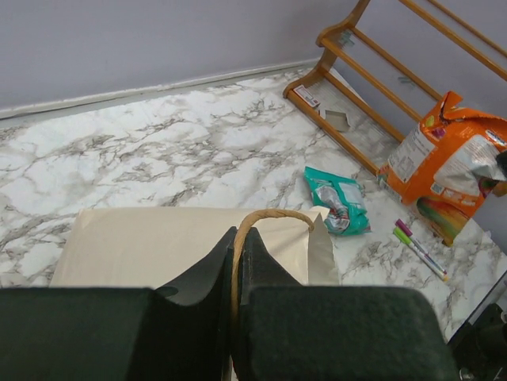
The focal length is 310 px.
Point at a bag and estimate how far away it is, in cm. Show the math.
Pixel: (442, 171)
Opposite edges: (414, 130), (488, 193)
Size in pixels = sqrt((488 - 414)^2 + (193 - 130)^2) = 97 px
Physical size ≈ 10.2 cm
Distance from the camera = focal length * physical size / size in pixels = 310 * 10.2 / 97 = 32.6 cm
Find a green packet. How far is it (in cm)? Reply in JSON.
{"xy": [338, 194], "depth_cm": 61.4}
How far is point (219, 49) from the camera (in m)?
0.699
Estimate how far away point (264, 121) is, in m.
0.716
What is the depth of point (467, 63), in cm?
65.5
